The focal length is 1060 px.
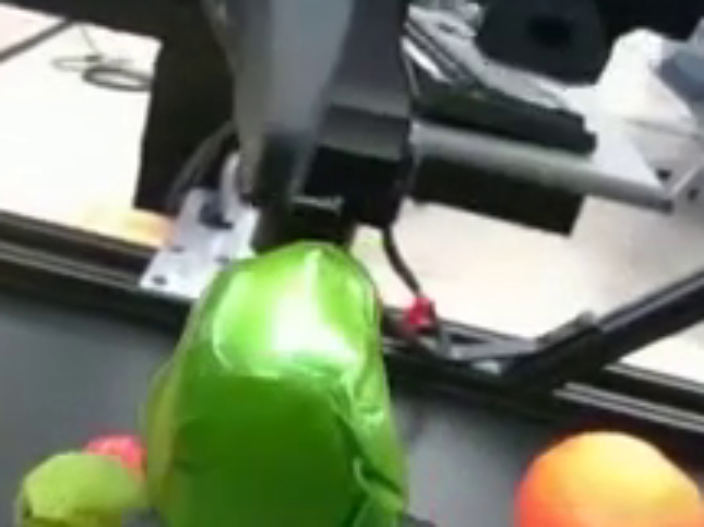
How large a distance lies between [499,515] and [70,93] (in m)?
3.73

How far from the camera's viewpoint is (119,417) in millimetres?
488

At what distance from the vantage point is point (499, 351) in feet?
2.00

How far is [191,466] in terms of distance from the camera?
0.09 metres

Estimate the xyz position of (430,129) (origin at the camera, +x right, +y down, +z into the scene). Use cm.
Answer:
(6.0, -10.9, 91.6)

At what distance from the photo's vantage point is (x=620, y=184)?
92.2 centimetres

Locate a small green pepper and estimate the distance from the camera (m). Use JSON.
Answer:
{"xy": [276, 440], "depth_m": 0.086}

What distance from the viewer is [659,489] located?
42.7 centimetres

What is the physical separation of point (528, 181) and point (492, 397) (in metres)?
0.34

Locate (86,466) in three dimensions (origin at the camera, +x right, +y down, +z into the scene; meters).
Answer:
(-0.097, 0.074, 0.373)

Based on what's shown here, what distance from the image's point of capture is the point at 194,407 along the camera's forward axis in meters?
0.09

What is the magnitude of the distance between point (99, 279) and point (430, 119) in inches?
16.37

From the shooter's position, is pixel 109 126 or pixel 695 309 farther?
pixel 109 126

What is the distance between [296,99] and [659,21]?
0.302 ft

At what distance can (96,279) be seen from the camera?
58.9cm

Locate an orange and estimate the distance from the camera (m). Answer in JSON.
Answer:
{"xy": [613, 518], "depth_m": 0.419}

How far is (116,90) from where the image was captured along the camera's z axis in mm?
4160

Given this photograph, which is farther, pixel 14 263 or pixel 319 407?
pixel 14 263
